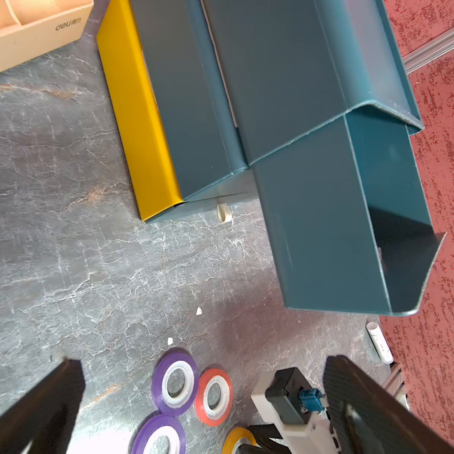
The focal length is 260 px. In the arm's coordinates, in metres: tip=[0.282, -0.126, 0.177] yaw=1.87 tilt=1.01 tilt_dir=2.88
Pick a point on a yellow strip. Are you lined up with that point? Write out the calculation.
Yellow strip: at (158, 194)
Where the gripper would land, going straight down: (76, 341)
Offset right in the picture ≈ 0.040 m
Offset up in the picture ≈ 0.120 m
Picture right, in the arm's axes = (cos(yaw), sin(yaw)) = (cos(1.87), sin(1.87)) = (-0.295, 0.956)
Picture up, in the arm's axes = (-sin(yaw), cos(yaw)) = (-0.956, -0.295)
Move = offset right * picture right + offset up * picture up = 0.040 * (-0.295, 0.956) + 0.120 * (-0.956, -0.295) = (-0.127, 0.003) m
Target = tip + move = (0.282, -0.126) + (-0.127, 0.003) = (0.155, -0.123) m
Distance to move = sqrt((-0.127)^2 + 0.003^2) = 0.127 m
Lined up (within 0.02 m)? 0.127 >= 0.02, so no
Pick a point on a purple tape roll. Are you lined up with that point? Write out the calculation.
Purple tape roll: at (178, 361)
Where the gripper would land, going straight down: (76, 341)
Offset right in the picture ≈ 0.101 m
Offset up in the picture ≈ -0.024 m
Picture right, in the arm's axes = (cos(yaw), sin(yaw)) = (cos(1.87), sin(1.87)) = (-0.295, 0.956)
Picture up, in the arm's axes = (-sin(yaw), cos(yaw)) = (-0.956, -0.295)
Move = offset right * picture right + offset up * picture up = 0.101 * (-0.295, 0.956) + (-0.024) * (-0.956, -0.295) = (-0.007, 0.104) m
Target = tip + move = (0.282, -0.126) + (-0.007, 0.104) = (0.275, -0.022) m
Distance to move = sqrt((-0.007)^2 + 0.104^2) = 0.104 m
Lined up (within 0.02 m)? 0.104 >= 0.02, so no
